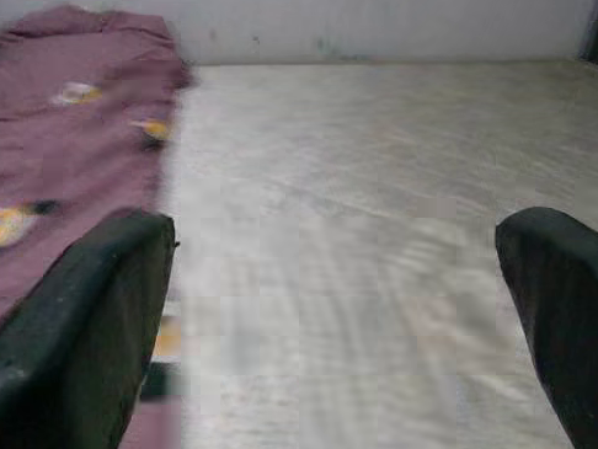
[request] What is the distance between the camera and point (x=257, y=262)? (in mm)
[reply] 679
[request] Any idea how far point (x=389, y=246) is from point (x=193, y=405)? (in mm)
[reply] 347
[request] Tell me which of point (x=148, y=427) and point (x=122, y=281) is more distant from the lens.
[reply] point (x=148, y=427)
